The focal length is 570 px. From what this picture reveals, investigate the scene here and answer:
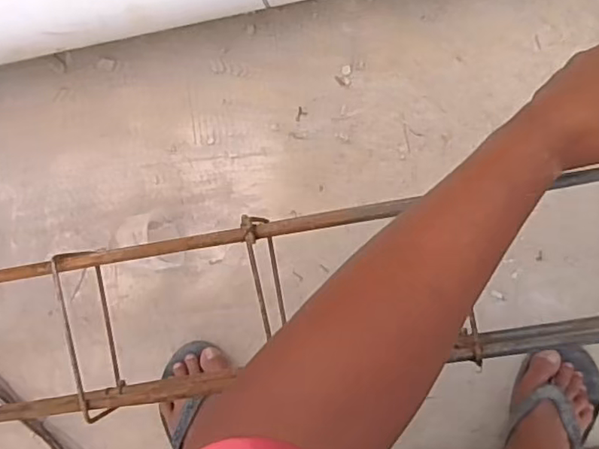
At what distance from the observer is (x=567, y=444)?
0.656 meters

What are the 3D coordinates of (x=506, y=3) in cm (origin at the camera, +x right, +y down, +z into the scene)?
(24.9, -26.5, 70.1)

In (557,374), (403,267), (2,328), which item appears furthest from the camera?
(2,328)

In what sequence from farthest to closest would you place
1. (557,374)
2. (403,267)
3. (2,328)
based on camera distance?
(2,328) → (557,374) → (403,267)

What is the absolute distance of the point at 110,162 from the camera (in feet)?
2.437

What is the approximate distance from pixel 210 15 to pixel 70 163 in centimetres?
26.5

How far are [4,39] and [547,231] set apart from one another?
0.669 m

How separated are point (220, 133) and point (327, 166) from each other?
0.471 ft

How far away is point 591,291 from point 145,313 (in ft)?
1.845

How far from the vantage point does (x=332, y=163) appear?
724 millimetres

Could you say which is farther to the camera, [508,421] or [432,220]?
[508,421]

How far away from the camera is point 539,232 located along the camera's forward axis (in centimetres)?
70.5

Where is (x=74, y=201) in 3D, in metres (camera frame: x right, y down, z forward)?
(-0.295, -0.028, 0.752)

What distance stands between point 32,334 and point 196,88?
39.1 cm

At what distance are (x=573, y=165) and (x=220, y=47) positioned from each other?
51.4 centimetres

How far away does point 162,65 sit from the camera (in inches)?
29.16

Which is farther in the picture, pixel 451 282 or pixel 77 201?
pixel 77 201

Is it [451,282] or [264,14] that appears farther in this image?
[264,14]

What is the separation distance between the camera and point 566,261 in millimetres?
697

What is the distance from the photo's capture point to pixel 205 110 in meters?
0.732

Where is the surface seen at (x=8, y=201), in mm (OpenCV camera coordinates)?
(-383, -28, 757)

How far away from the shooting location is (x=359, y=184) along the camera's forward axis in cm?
72.7

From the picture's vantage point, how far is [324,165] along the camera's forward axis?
2.380 feet
